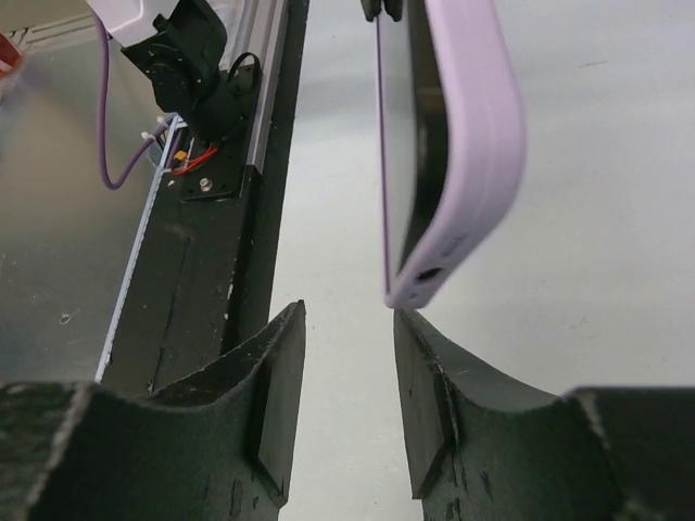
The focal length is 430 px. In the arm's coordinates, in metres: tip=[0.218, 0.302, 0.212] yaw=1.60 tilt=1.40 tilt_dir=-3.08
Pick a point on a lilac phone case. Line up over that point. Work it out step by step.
Lilac phone case: at (485, 119)
Going straight down, the gripper lands at: (409, 409)
Error right in the image ≈ 0.042 m
Error up in the image ≈ -0.009 m, after correcting for the viewing angle (in raw pixels, the point is above the landing spot)
Image right, in the arm's axes = (cos(yaw), sin(yaw)) = (cos(1.60), sin(1.60)) = (-0.029, 1.000)
Image up, in the arm's axes = (-sin(yaw), cos(yaw)) = (-1.000, -0.029)
Move = error right × image right + error up × image up = 0.042 × (-0.029, 1.000) + (-0.009) × (-1.000, -0.029) = (0.008, 0.042) m
New position = tip + move = (0.218, 0.302) + (0.008, 0.042) = (0.226, 0.344) m
Distance to move = √(0.008² + 0.042²) = 0.043 m
Lined up already (within 0.02 m)? 0.043 ≥ 0.02, so no
